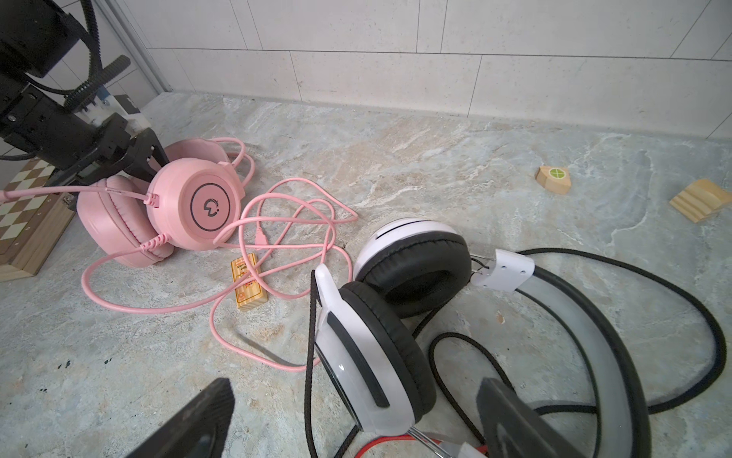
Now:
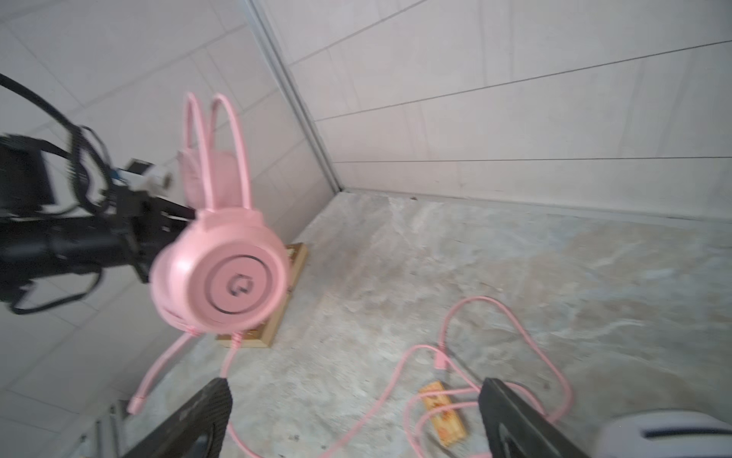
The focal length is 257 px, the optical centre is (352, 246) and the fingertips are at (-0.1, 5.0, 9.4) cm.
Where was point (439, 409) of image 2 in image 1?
[244, 277]
